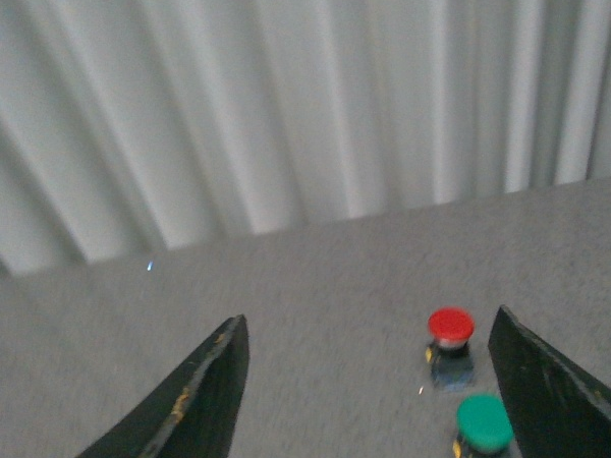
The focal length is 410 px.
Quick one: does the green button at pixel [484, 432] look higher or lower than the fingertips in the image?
lower
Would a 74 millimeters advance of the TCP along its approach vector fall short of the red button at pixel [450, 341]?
yes
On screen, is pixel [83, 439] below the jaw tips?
yes
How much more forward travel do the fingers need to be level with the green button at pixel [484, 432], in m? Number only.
0.086
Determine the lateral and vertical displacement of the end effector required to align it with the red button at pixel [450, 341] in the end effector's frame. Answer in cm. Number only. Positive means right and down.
[+9.3, +17.3]
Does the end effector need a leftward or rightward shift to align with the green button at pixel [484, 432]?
right
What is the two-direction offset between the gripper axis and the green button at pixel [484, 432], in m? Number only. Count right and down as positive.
[+0.094, +0.174]
